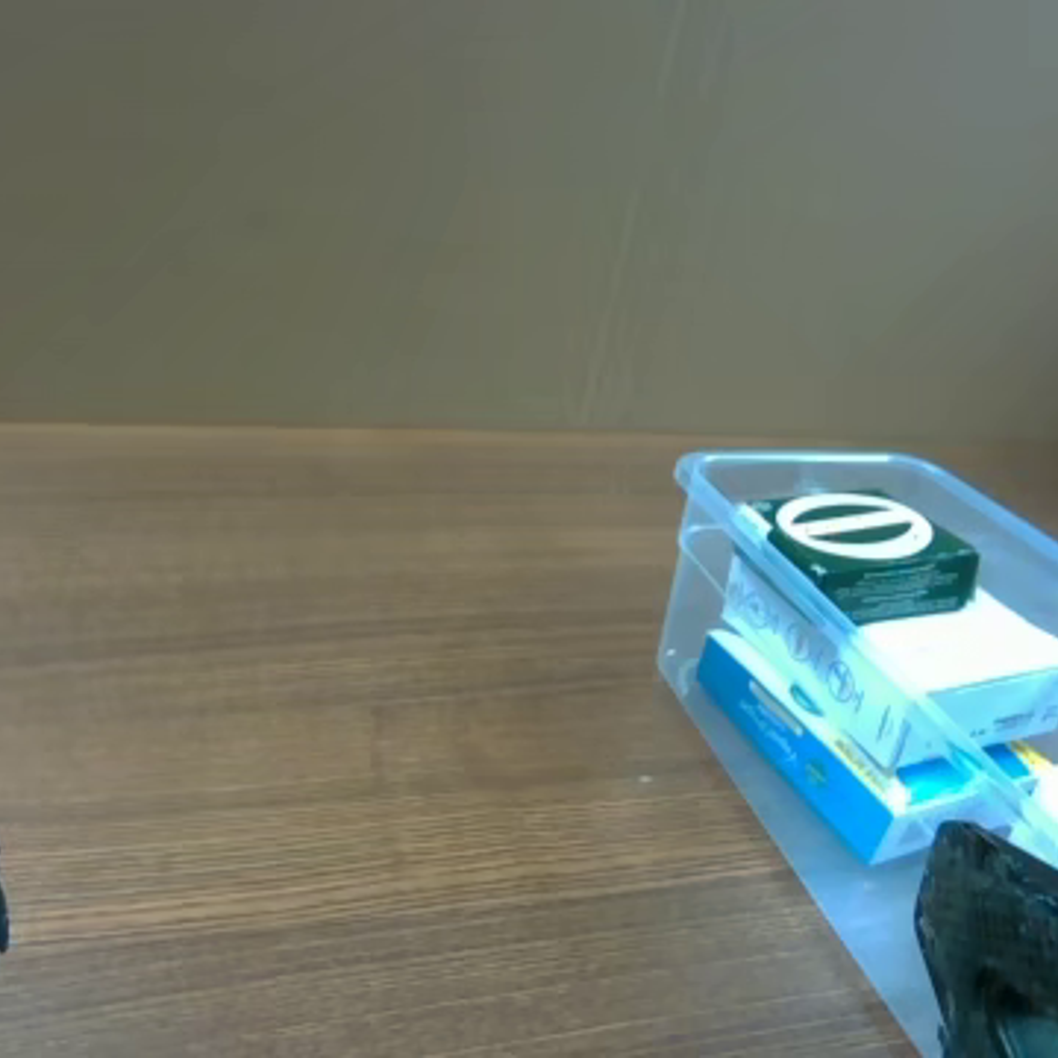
required jaw opening for the green Zam-Buk box:
6.8cm
depth at the green Zam-Buk box:
34.0cm
